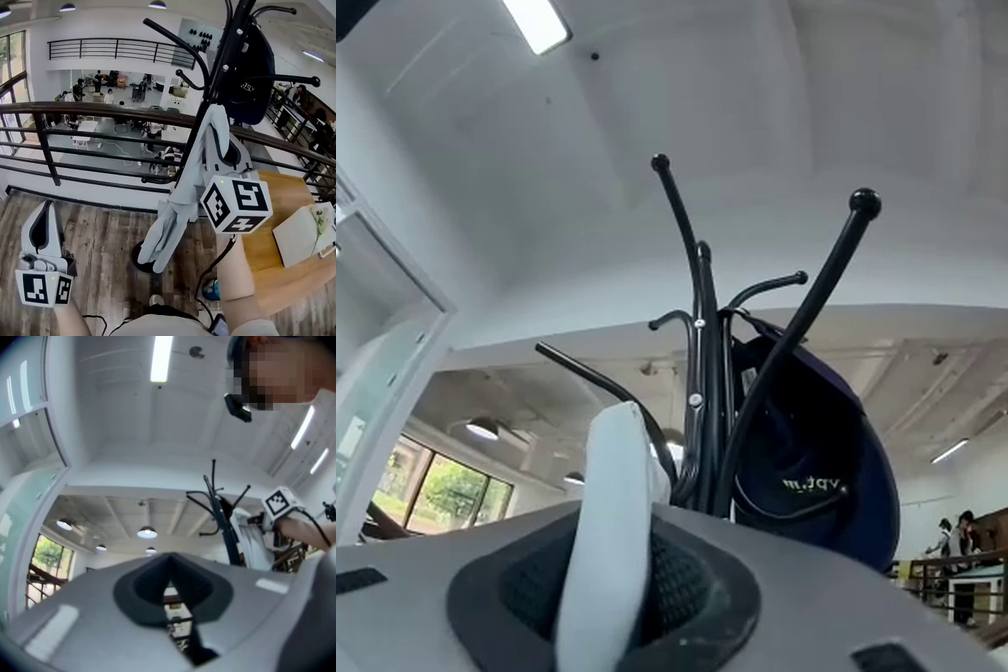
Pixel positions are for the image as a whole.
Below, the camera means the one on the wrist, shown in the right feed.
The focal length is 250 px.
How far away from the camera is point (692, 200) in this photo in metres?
2.010

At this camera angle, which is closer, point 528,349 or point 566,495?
point 528,349

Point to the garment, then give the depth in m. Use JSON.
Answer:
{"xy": [835, 441], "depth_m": 0.222}

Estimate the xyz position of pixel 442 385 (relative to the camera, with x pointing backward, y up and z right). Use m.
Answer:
(-3.065, -0.717, -3.718)

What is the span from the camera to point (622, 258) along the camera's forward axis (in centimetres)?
162.7

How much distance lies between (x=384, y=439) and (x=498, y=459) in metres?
4.038

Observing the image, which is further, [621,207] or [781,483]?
[621,207]

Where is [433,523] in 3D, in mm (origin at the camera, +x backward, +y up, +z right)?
(-2796, -3665, -4541)

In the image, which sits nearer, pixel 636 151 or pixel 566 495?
pixel 636 151

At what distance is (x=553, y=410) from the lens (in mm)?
4701

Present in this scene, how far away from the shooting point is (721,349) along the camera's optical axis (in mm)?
270

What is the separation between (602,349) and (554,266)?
0.985 m

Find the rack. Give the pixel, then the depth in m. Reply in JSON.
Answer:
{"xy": [704, 379], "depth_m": 0.233}

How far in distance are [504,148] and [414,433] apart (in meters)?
4.663

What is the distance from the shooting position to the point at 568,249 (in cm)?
194.7

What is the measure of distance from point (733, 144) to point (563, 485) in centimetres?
691.1

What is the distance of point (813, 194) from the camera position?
178.7cm

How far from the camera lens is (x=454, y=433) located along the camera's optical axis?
321.2 cm

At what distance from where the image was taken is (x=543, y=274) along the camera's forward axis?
176.6 cm
